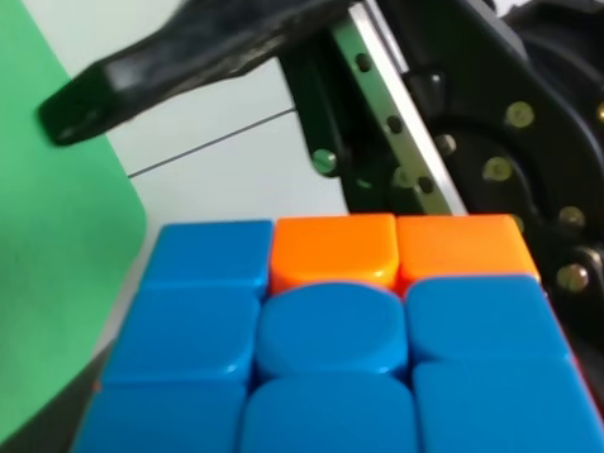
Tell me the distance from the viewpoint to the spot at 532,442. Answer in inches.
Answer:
2.8
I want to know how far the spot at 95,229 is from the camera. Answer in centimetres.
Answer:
59.6
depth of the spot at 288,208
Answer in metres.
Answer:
0.712
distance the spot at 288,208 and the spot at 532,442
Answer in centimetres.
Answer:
64.2
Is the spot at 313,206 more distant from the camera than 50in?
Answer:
Nope.
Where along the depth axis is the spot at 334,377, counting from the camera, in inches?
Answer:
3.1
